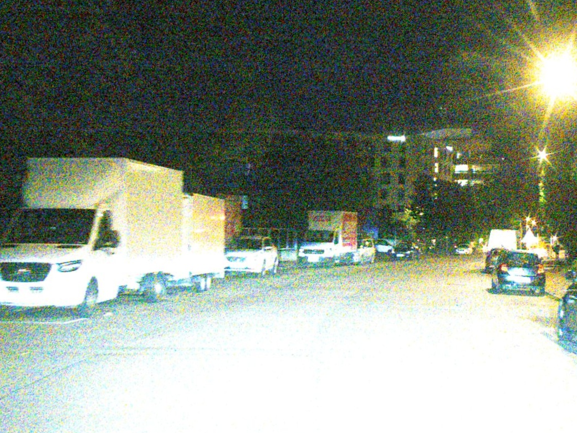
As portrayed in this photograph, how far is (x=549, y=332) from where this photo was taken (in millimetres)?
16659

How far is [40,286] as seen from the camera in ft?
56.0

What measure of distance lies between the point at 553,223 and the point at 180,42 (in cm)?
3478

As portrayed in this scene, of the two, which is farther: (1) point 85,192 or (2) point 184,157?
(2) point 184,157

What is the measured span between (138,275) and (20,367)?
924cm

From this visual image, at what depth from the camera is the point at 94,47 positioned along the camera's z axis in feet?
82.4

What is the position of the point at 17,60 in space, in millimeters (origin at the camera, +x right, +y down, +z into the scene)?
(-6930, -3806, 23504)

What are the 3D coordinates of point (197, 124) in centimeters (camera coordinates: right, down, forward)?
(-364, -353, 3632)

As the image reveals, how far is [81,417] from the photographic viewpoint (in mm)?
7869

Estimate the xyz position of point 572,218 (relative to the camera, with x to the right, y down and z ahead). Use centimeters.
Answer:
(1845, 8, 5707)

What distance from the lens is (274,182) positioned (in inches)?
2380

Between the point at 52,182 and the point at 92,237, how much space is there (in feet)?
6.08

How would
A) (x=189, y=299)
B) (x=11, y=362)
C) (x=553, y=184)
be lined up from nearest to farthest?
(x=11, y=362)
(x=189, y=299)
(x=553, y=184)

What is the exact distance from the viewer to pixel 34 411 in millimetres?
8146

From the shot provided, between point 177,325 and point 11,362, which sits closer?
point 11,362

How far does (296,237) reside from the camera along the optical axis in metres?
58.9

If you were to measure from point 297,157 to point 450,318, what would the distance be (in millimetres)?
41734

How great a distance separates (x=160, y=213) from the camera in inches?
855

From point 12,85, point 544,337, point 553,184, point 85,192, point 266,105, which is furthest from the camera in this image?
point 553,184

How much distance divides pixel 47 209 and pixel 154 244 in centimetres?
321

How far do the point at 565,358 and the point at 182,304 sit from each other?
1146cm

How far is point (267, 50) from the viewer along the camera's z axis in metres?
37.5

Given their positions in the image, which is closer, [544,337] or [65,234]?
[544,337]
